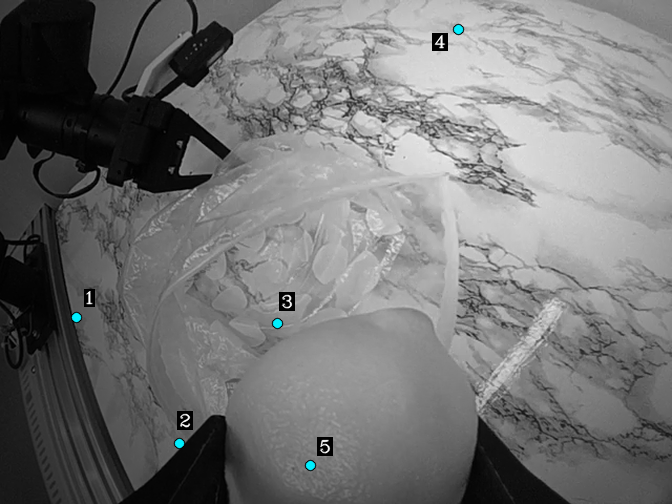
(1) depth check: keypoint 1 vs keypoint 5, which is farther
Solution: keypoint 1
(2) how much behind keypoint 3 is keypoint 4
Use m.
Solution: ~0.097m
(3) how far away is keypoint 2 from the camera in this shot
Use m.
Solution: ~0.236m
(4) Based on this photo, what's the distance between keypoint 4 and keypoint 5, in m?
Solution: ~0.431m
